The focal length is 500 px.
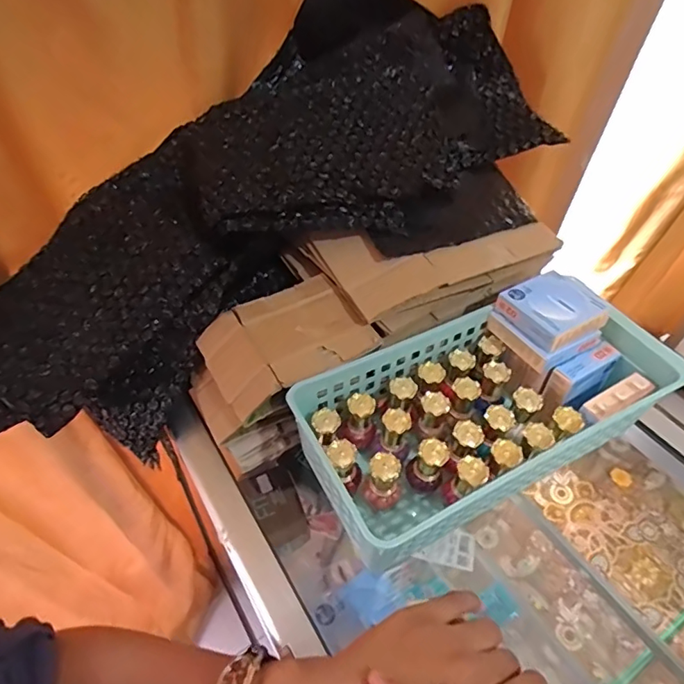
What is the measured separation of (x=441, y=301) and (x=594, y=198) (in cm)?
83.1

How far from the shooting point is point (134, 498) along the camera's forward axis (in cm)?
81.9

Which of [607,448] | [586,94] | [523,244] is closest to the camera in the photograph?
[523,244]

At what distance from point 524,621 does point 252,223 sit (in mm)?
1287

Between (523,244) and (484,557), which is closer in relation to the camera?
(523,244)

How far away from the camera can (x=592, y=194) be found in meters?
1.095

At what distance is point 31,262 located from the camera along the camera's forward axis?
0.468 m

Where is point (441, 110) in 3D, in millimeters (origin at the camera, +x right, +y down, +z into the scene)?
(100, -234, 505)

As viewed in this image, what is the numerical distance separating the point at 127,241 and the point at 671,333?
1711 mm

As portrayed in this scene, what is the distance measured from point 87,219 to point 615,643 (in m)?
1.458

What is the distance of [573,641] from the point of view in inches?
48.99

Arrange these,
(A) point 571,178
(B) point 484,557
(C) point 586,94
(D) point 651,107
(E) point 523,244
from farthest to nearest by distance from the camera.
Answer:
1. (B) point 484,557
2. (D) point 651,107
3. (A) point 571,178
4. (C) point 586,94
5. (E) point 523,244

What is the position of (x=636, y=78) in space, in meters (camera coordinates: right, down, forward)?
(0.538, -0.483, 0.932)

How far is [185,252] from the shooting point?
46.2 cm

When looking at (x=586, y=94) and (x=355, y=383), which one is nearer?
(x=355, y=383)

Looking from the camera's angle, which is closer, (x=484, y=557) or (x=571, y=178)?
(x=571, y=178)

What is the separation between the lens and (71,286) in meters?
0.453

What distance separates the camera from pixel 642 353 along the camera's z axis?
424mm

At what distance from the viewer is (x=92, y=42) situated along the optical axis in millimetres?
462

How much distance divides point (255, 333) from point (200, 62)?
30.2cm

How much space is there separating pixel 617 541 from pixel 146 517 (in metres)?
1.237

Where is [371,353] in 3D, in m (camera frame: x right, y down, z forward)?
(0.023, 0.009, 0.416)

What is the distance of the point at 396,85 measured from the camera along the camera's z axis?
0.507 meters
